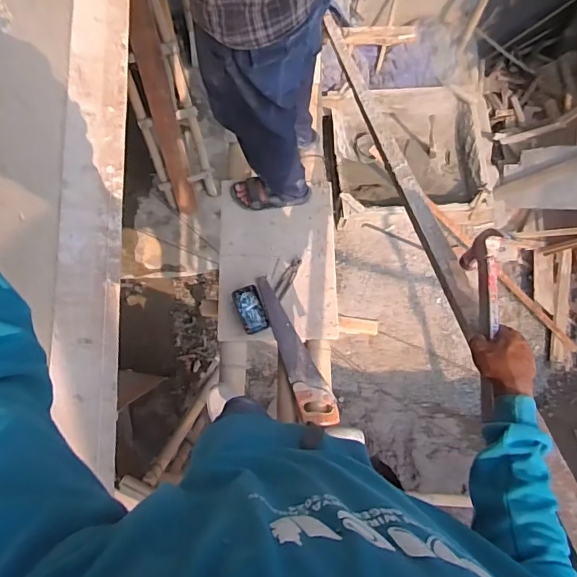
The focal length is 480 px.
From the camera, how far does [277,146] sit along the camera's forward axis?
4.036 feet

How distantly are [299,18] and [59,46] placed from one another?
415mm

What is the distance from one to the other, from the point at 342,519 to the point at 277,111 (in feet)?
3.134

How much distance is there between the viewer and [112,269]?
792 millimetres

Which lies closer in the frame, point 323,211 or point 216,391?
point 216,391

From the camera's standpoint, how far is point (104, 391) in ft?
2.421

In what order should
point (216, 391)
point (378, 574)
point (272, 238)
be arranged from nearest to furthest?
point (378, 574), point (216, 391), point (272, 238)

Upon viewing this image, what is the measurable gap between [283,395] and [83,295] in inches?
30.61

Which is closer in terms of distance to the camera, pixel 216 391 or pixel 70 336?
pixel 70 336

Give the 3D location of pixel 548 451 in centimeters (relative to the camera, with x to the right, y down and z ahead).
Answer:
(28.6, 17.9, 53.0)

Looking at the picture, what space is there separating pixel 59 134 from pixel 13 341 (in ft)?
1.758

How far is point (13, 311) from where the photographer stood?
1.268ft

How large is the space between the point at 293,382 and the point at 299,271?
1.120 ft

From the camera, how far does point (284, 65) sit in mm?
939

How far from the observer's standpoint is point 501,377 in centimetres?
57.0

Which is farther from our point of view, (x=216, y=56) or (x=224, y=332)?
(x=224, y=332)

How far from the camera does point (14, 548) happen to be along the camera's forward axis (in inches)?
7.98

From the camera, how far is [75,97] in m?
0.821

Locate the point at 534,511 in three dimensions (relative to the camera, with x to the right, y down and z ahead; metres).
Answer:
(0.245, 0.222, 0.482)

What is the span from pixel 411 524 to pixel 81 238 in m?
0.653

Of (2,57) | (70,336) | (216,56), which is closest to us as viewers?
(2,57)

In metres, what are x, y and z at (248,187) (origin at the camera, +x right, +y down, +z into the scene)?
(-0.129, -0.326, 1.542)

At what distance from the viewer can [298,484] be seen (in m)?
0.431
